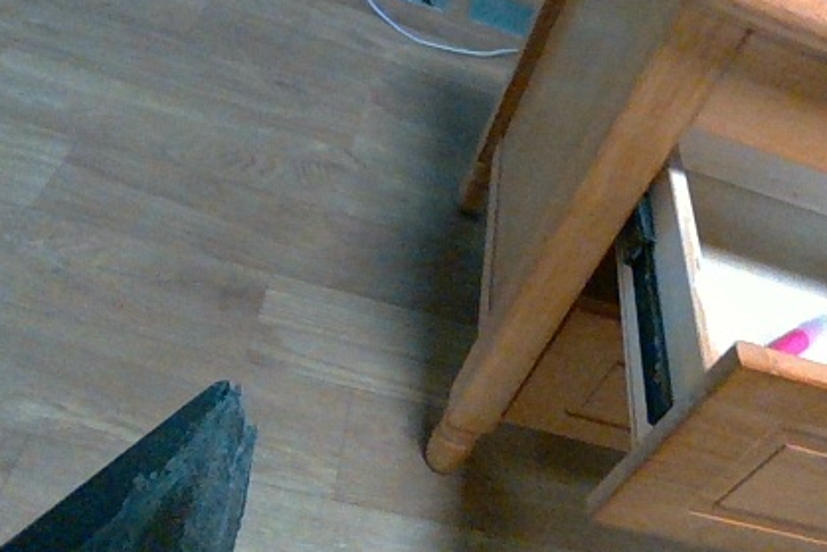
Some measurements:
- the pink marker left/right from fingers (centimeters; count left as positive): -19.1
- tool tip to the drawer near [762, 456] along axis (centimeters): 18.7
- sideways alignment to the drawer near [762, 456] (centimeters; use signs: + is left): -11.7
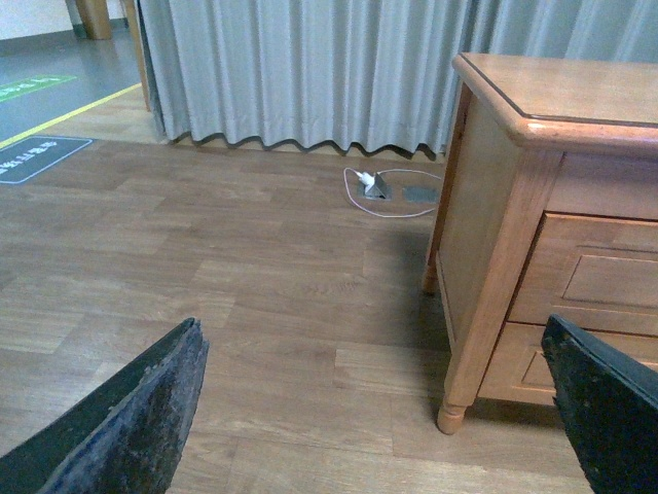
- the drawer near [592, 267] left/right from fingers (centimeters; count left as positive): -28.5
- tool tip to the drawer near [592, 267] along axis (centimeters): 30.4
